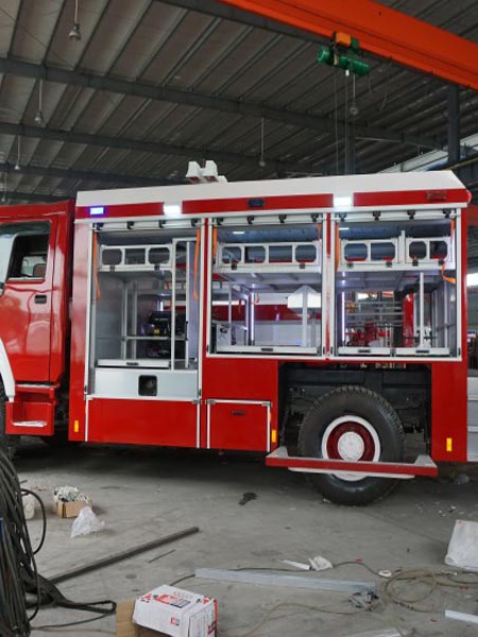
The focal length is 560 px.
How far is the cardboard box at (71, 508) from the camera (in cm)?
467.6
